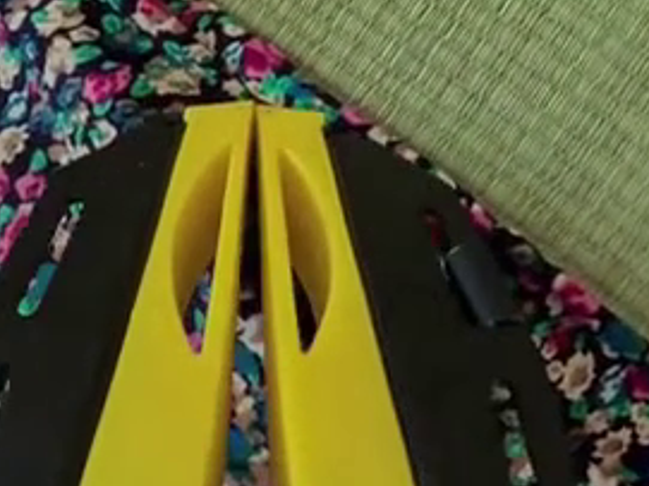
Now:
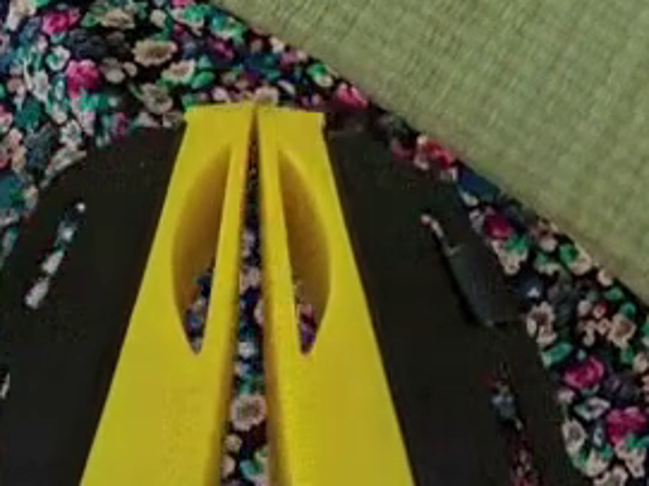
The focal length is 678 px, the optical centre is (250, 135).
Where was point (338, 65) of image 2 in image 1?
[460, 162]
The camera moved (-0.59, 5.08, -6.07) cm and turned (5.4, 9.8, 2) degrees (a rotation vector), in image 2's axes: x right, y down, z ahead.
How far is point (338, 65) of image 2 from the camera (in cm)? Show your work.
In image 1: (460, 162)
Lens distortion: small
Corrected for the turn = (460, 162) rotated by (-5.4, -9.8, -2) degrees = (341, 219)
Parallax in y = 219 - 65 = 154 px
Pixels from centre = 219 - 135 = 84 px
Depth = (focal length * move down - pixels from centre * move ahead) / parallax = (678 * 5.08 - 84 * (-6.07)) / 154 = (3444.24 - (-509.88)) / 154 = 3954.12 / 154 = 25.7 cm
